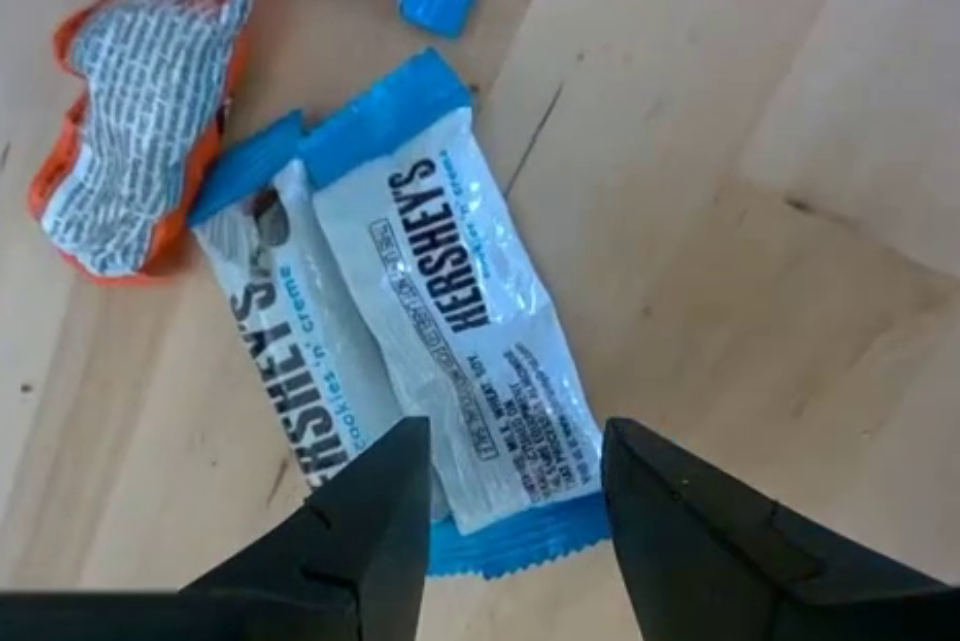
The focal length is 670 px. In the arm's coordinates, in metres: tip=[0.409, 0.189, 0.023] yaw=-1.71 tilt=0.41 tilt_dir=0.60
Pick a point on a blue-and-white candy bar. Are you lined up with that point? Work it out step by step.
Blue-and-white candy bar: at (454, 367)
Going straight down, the gripper lands at: (539, 452)
Error right in the image ≈ -0.015 m
Error up in the image ≈ 0.013 m
Image right, in the arm's axes = (cos(yaw), sin(yaw)) = (cos(-1.71), sin(-1.71)) = (-0.139, -0.990)
Image up, in the arm's axes = (-sin(yaw), cos(yaw)) = (0.990, -0.139)
Move = error right · image right + error up · image up = -0.015 · (-0.139, -0.990) + 0.013 · (0.990, -0.139) = (0.015, 0.013) m
Goal = tip + move = (0.409, 0.189) + (0.015, 0.013) = (0.424, 0.202) m
Length of the move = √(0.015² + 0.013²) = 0.01985 m
Lined up (within 0.02 m)? 0.01985 < 0.02, so yes
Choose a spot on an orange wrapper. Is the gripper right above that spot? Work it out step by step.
Orange wrapper: at (134, 118)
Going straight down, the gripper lands at: (539, 452)
Error right in the image ≈ -0.074 m
Error up in the image ≈ 0.057 m
Image right, in the arm's axes = (cos(yaw), sin(yaw)) = (cos(-1.71), sin(-1.71)) = (-0.139, -0.990)
Image up, in the arm's axes = (-sin(yaw), cos(yaw)) = (0.990, -0.139)
Move = error right · image right + error up · image up = -0.074 · (-0.139, -0.990) + 0.057 · (0.990, -0.139) = (0.067, 0.065) m
Goal = tip + move = (0.409, 0.189) + (0.067, 0.065) = (0.476, 0.254) m
Length of the move = √(0.067² + 0.065²) = 0.093 m
Lined up (within 0.02 m)? 0.093 ≥ 0.02, so no
